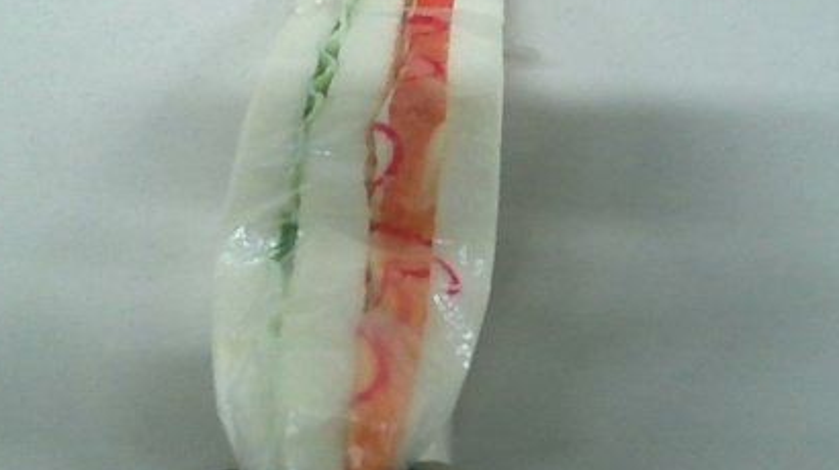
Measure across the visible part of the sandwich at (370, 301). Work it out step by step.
Real size ≈ 4.5 cm
Endpoints: (216, 283), (484, 315)
Size in pixels = √((484 - 216)² + (315 - 283)²) = 270 px
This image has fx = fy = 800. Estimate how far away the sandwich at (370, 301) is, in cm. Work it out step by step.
Distance from the camera = focal length × real size / size in pixels = 800 × 4.5 / 270 = 13.3 cm
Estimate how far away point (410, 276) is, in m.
0.132
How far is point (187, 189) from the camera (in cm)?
20.7
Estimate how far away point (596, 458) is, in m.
0.224
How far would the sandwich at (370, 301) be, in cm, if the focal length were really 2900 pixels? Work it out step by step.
Distance from the camera = focal length × real size / size in pixels = 2900 × 4.5 / 270 = 48.3 cm
